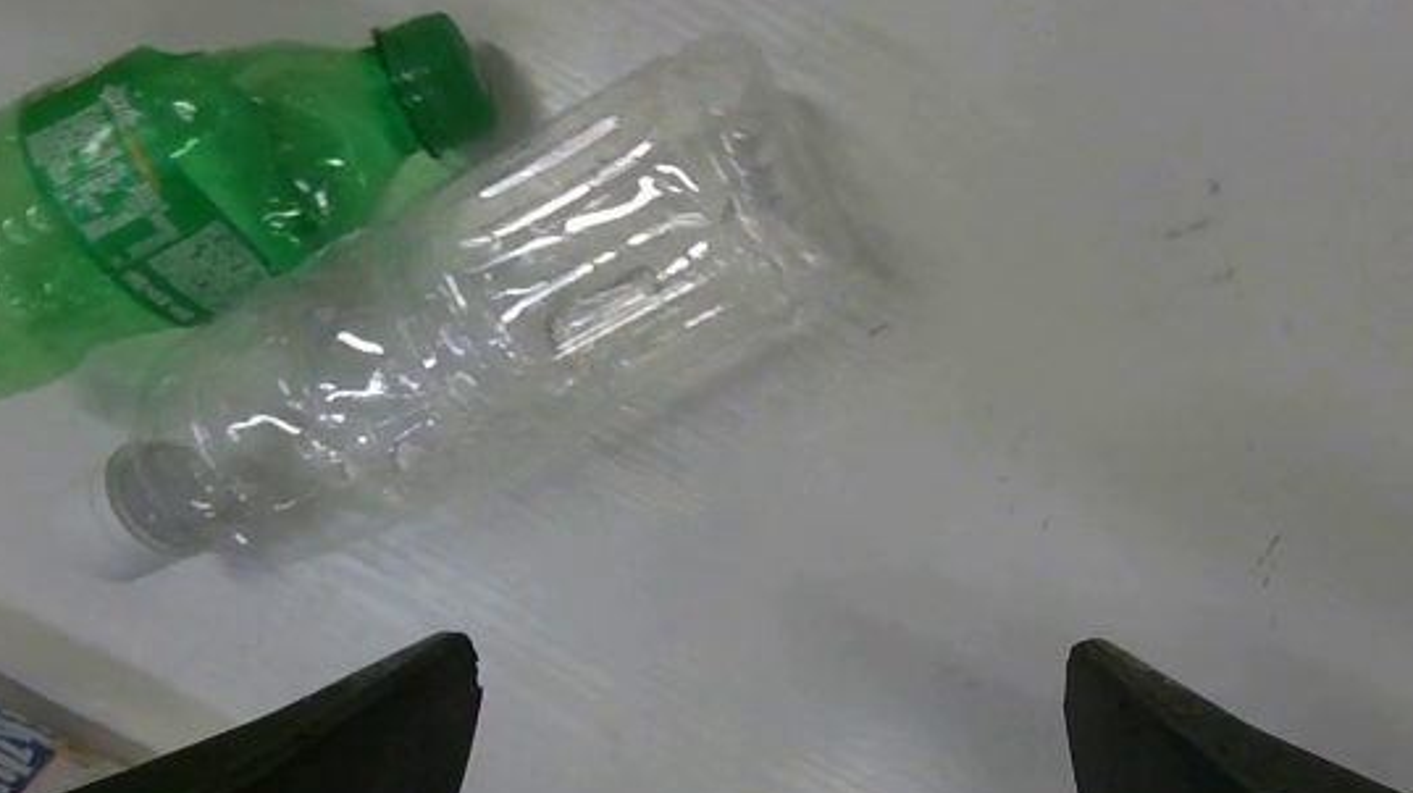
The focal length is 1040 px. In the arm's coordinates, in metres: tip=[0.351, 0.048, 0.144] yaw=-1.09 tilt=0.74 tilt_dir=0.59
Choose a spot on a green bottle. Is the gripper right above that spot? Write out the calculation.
Green bottle: pixel (148, 187)
Where the gripper would land: (836, 534)
Offset right in the image ≈ -0.150 m
Offset up in the image ≈ 0.083 m
Image right, in the arm's axes = (cos(yaw), sin(yaw)) = (cos(-1.09), sin(-1.09)) = (0.462, -0.887)
Image up, in the arm's axes = (-sin(yaw), cos(yaw)) = (0.887, 0.462)
Move = offset right * image right + offset up * image up = -0.150 * (0.462, -0.887) + 0.083 * (0.887, 0.462) = (0.004, 0.171) m
Goal = tip + move = (0.351, 0.048) + (0.004, 0.171) = (0.355, 0.219) m
Length of the move = sqrt(0.004^2 + 0.171^2) = 0.171 m
Lined up (within 0.02 m)? 0.171 >= 0.02, so no
